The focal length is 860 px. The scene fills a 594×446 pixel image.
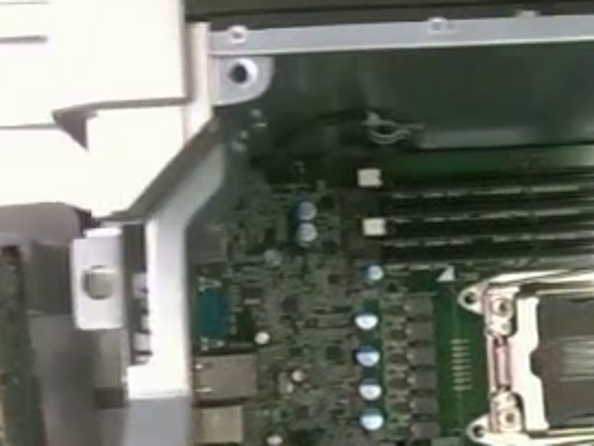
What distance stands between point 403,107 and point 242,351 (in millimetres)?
112

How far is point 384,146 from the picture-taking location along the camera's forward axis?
35.5 centimetres

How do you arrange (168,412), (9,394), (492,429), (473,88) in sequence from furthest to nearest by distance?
(492,429)
(9,394)
(473,88)
(168,412)

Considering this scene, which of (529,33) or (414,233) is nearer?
(529,33)

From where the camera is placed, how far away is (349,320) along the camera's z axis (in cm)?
35.9

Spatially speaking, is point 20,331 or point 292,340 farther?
point 292,340

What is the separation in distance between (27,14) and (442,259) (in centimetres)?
21.7

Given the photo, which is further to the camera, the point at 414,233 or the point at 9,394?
the point at 414,233

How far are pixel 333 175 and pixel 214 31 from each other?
0.501ft

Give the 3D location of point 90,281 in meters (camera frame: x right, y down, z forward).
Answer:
(-0.055, 0.016, 0.231)

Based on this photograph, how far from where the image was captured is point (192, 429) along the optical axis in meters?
0.221

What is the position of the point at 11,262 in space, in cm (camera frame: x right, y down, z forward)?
(-10.4, 1.5, 31.9)

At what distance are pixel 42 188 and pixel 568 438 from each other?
0.833 ft

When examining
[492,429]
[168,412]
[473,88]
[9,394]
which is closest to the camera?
[168,412]

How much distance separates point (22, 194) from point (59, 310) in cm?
5.6

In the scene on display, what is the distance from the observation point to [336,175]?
0.369 m

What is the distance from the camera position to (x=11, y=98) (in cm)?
39.9

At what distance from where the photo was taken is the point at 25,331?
317mm

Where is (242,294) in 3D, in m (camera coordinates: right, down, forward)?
(-0.023, 0.031, 0.362)

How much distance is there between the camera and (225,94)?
0.224 m

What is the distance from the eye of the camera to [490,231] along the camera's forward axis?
0.363m

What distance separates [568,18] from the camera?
8.80 inches

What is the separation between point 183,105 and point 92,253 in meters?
0.046
